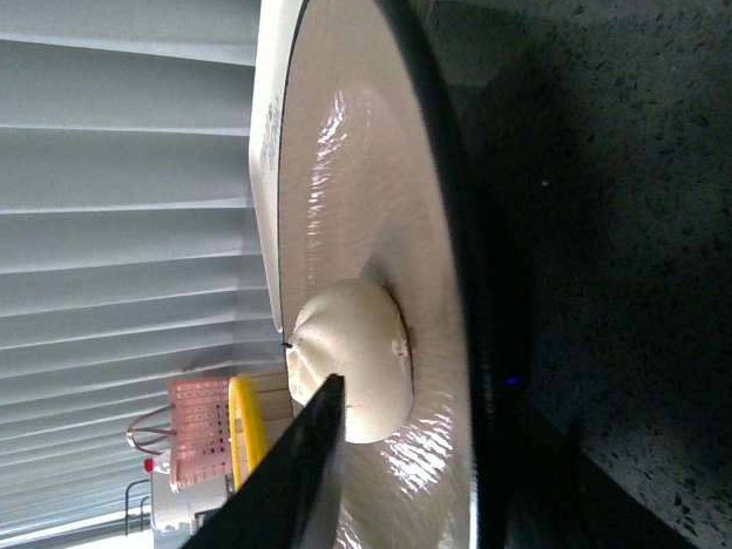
Tell me if the point at [628, 409] is farther away than the point at [555, 488].
A) No B) Yes
B
which one is more distant the point at [289, 171] or the point at [536, 289]
A) the point at [536, 289] B) the point at [289, 171]
B
The point at [717, 270] or the point at [361, 230]: which one is nearer the camera?
A) the point at [717, 270] B) the point at [361, 230]
A
How far into the scene is the point at [323, 293], counting from the camera?
A) 1.4 inches B) 0.7 inches C) 2.8 inches D) 5.9 inches
D
